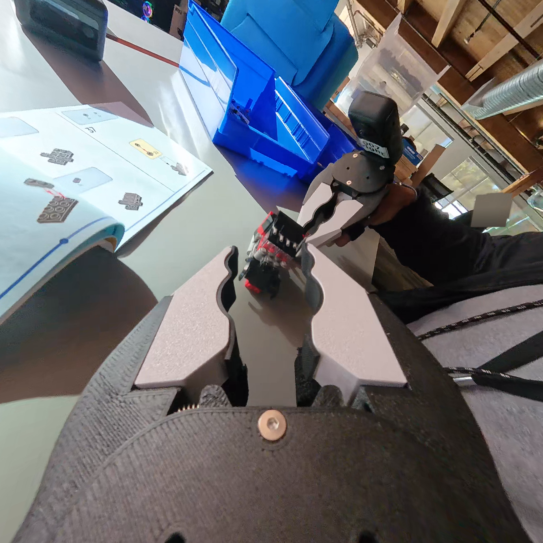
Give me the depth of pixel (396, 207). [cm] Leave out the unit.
31.5
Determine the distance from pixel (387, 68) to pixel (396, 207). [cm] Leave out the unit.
174.9
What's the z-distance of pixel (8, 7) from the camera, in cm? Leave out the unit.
25.2
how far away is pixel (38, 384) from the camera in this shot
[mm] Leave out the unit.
104
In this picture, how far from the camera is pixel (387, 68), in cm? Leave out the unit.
145.1
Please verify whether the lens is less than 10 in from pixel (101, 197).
yes
